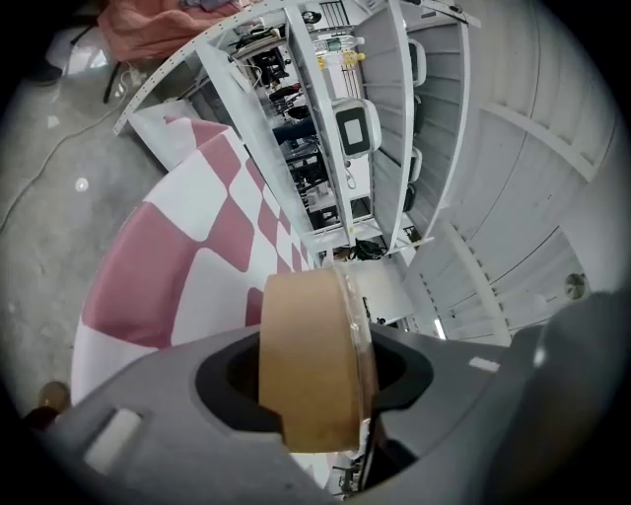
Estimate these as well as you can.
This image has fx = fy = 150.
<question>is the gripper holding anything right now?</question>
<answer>Yes, it looks to have a tan, tape-roll-like object between its jaws.</answer>
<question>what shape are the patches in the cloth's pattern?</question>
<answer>Roughly square checks</answer>
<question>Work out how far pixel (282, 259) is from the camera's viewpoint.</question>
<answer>Maybe 32.1 cm.</answer>
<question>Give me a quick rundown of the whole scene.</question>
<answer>Wide fisheye view from a gripper in what looks like a workshop or storage area. A checkered cloth covers a surface on one side, with bare grey floor beyond it and reddish fabric in the upper corner. White shelving full of assorted items stands near the top, and pale panelled surfaces fill the other side.</answer>
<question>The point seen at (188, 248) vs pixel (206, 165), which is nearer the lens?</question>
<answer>The point seen at (188, 248) is nearer.</answer>
